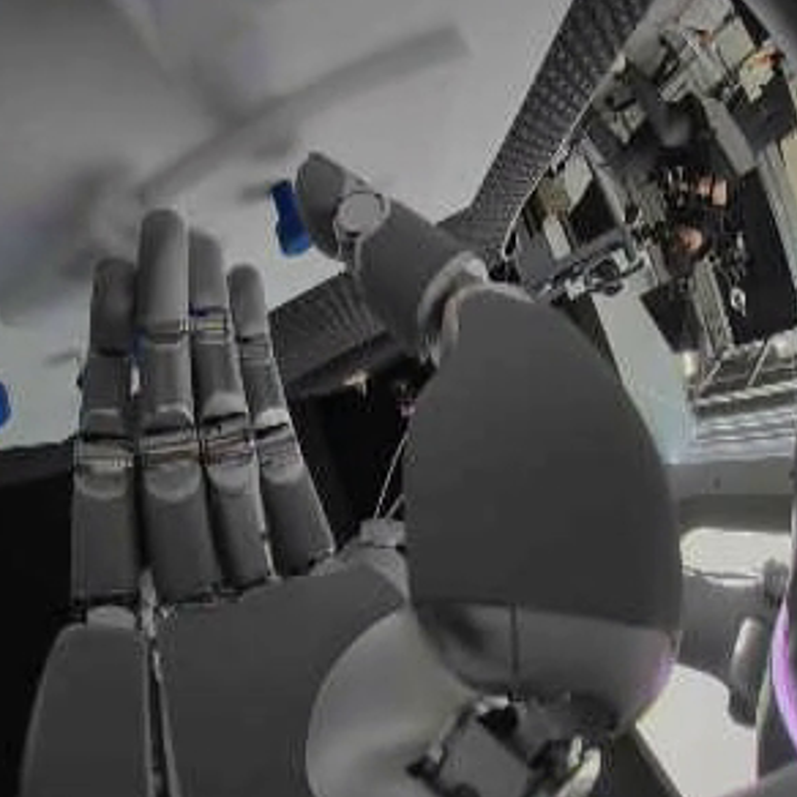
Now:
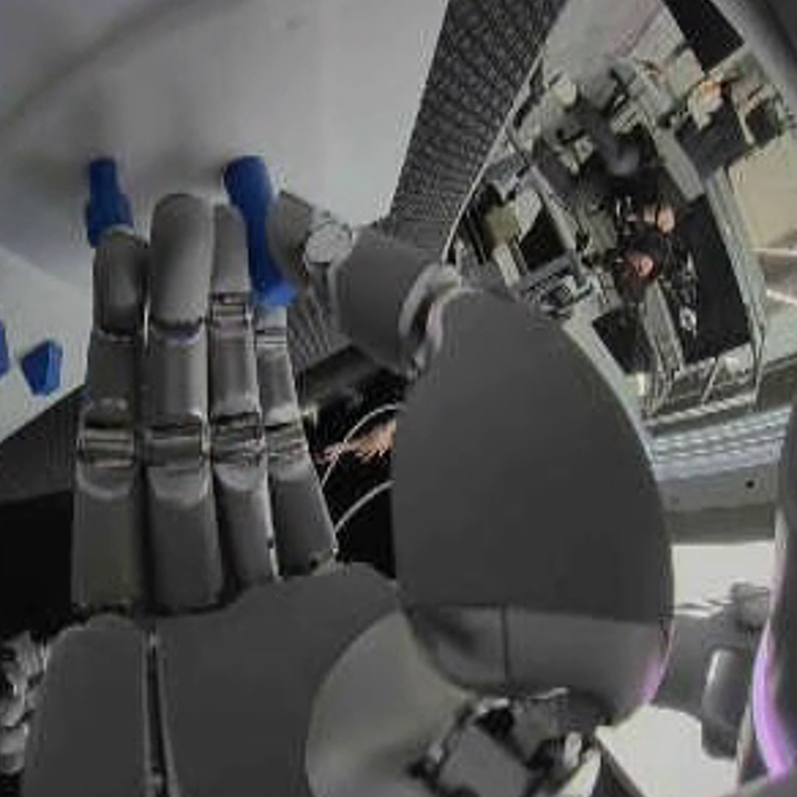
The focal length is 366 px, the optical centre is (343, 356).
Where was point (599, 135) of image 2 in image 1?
[648, 103]
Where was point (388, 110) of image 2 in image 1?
[486, 129]
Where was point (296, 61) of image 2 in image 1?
[430, 102]
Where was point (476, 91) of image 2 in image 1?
[552, 106]
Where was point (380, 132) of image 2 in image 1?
[476, 145]
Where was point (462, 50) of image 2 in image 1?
[546, 79]
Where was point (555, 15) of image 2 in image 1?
[621, 43]
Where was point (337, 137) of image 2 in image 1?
[444, 152]
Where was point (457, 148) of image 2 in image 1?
[530, 149]
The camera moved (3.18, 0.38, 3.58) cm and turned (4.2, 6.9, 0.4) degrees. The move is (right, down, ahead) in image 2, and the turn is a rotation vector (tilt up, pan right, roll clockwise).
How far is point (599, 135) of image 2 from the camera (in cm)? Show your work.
Same point in image 1: (648, 103)
Lens distortion: too large to triangulate
Estimated depth ≈ 177.1 cm
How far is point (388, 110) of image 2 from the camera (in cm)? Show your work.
Same point in image 1: (486, 129)
Lens distortion: too large to triangulate
Estimated depth ≈ 14.3 cm
